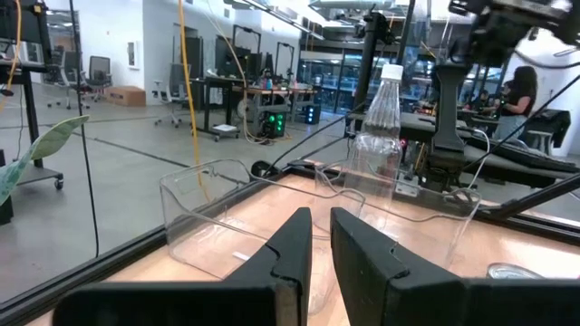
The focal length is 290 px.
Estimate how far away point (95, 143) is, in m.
3.815
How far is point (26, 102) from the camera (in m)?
2.178
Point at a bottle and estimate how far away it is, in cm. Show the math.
Location: (377, 150)
Endpoints: (354, 140), (401, 150)
Span in the image = sqrt((401 - 354)**2 + (150 - 140)**2) = 48 px
Physical span ~ 7.2 cm
Depth = focal length * physical span / span in the image = 290 * 7.2 / 48 = 43.5 cm
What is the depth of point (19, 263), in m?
1.578
